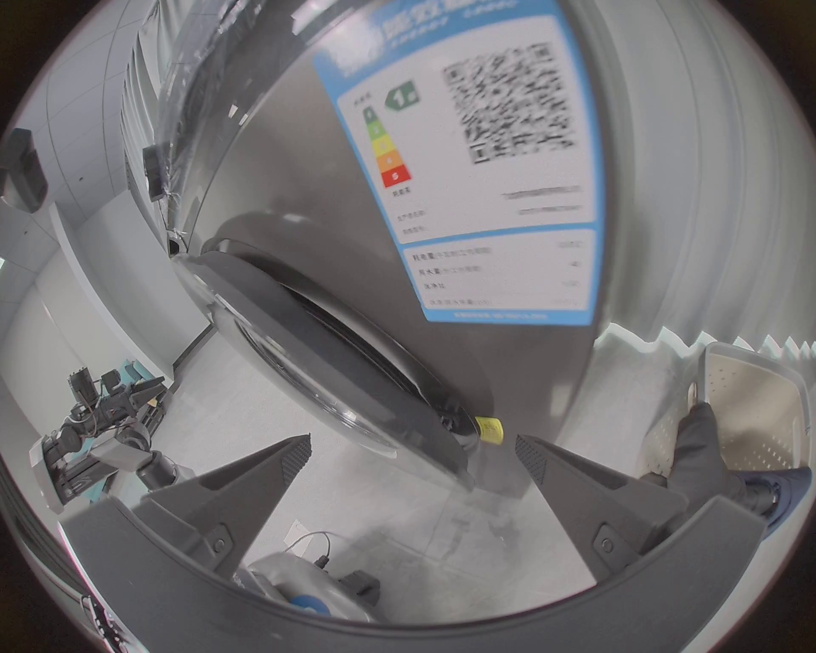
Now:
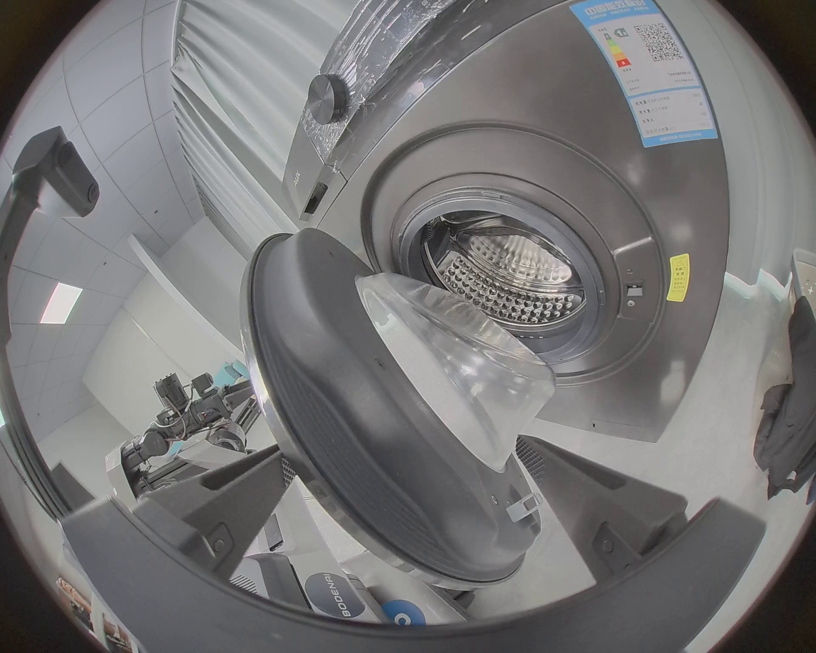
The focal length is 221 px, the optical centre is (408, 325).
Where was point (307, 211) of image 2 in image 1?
[174, 253]
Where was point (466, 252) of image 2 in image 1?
hidden
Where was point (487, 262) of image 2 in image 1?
hidden
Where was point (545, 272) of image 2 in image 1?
hidden
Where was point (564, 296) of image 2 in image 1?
hidden
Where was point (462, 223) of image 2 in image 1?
hidden
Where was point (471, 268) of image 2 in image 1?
hidden
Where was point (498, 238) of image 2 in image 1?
hidden
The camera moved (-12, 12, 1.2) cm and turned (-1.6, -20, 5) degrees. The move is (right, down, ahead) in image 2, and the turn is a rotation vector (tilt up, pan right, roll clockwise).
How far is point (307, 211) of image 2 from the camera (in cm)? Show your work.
Match in image 1: (174, 253)
Lens distortion: too large to triangulate
Estimated depth: about 38.7 cm
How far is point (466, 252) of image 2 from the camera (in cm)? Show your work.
Match in image 1: hidden, so can't triangulate
Estimated depth: about 63.4 cm
